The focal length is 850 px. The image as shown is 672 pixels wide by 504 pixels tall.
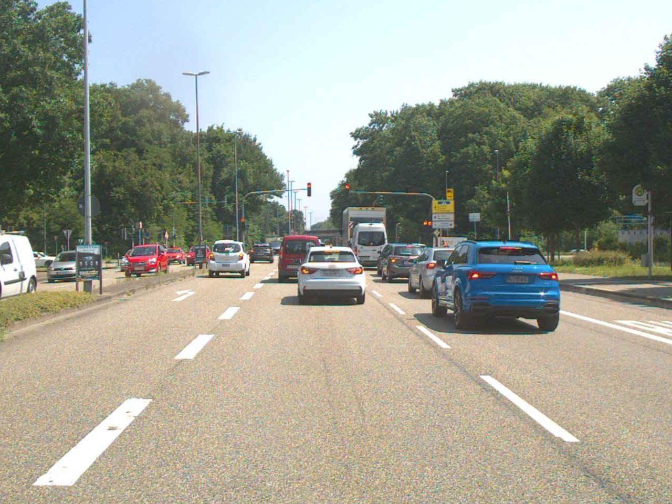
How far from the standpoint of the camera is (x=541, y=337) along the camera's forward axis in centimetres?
1439

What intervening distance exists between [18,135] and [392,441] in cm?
4166

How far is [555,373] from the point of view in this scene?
10.5 m

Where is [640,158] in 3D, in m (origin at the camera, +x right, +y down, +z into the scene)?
(11.36, -3.33, 31.89)

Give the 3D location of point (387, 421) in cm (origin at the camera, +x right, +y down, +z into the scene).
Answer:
(45, 140, 740)

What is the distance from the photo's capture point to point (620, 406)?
8.29m

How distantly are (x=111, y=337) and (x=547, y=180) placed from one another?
36.8 metres

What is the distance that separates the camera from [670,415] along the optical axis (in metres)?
7.95

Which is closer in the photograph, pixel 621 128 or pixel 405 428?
pixel 405 428

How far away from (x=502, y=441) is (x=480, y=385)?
2656mm

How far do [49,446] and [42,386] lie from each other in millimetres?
2846

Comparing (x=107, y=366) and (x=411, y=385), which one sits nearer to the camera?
(x=411, y=385)

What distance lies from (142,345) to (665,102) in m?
24.5

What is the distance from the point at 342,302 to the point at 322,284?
1.51 m

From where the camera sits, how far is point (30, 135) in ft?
145

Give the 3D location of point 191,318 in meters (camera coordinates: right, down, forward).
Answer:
(-2.96, 1.31, 17.30)

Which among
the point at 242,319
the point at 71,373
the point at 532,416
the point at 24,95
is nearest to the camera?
the point at 532,416

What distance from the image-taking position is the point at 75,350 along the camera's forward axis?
12048 millimetres

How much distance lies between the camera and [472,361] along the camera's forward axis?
11.3 meters

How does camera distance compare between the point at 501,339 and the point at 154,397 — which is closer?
the point at 154,397

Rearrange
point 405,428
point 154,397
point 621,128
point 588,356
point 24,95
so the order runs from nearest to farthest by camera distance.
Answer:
point 405,428, point 154,397, point 588,356, point 621,128, point 24,95

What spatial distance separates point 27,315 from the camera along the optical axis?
1537 centimetres

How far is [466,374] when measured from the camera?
10.2 meters
